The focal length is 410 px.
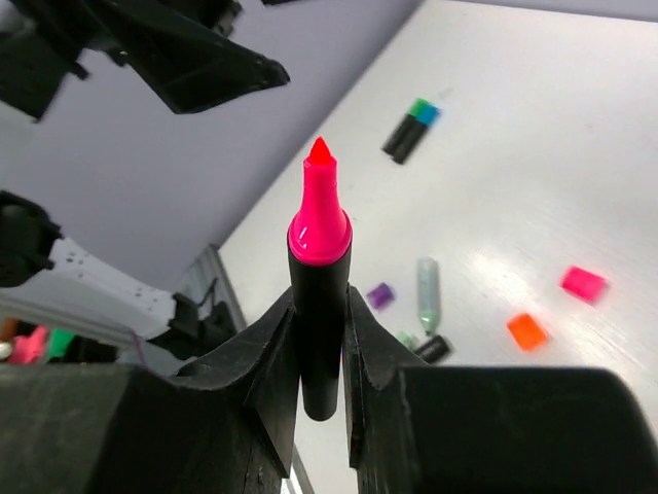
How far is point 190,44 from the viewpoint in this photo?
0.228 metres

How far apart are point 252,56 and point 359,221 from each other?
0.447m

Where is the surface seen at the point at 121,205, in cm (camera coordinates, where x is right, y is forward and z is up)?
(-43.8, 81.6, 8.1)

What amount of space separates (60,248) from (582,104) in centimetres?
67.2

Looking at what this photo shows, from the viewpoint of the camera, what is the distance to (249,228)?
87.5 cm

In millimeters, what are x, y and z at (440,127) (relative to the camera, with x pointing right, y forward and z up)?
(163, 633, 185)

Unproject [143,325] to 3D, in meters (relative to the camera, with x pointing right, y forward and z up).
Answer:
(-0.285, 0.591, -0.119)

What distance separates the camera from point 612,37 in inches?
19.85

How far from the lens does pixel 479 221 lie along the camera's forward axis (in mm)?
514

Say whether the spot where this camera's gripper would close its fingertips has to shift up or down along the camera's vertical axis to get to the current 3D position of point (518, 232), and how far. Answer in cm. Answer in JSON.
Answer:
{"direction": "up", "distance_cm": 3.4}

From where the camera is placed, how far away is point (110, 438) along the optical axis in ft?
0.100

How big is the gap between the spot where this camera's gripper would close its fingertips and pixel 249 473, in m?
0.090

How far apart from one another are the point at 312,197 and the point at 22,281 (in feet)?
1.677

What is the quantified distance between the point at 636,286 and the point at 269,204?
0.660 m

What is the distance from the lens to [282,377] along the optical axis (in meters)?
0.073

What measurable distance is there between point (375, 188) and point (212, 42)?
467 mm

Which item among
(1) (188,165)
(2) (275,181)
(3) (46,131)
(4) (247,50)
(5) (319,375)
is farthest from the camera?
(2) (275,181)

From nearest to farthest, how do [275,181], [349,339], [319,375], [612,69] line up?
[349,339] → [319,375] → [612,69] → [275,181]

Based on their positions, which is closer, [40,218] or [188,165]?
[40,218]

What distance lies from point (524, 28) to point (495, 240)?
35.8 centimetres

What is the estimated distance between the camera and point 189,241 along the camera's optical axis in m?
0.921

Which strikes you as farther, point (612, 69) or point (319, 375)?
point (612, 69)

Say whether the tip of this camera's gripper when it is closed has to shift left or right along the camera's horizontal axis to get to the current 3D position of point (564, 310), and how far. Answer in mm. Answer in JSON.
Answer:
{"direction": "right", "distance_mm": 235}

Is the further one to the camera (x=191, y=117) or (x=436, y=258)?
(x=191, y=117)

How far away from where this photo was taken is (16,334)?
4.475 feet

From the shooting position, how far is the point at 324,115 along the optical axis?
0.904 metres

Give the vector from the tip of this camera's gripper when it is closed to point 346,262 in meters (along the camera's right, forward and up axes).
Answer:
(0.008, -0.040, 0.014)
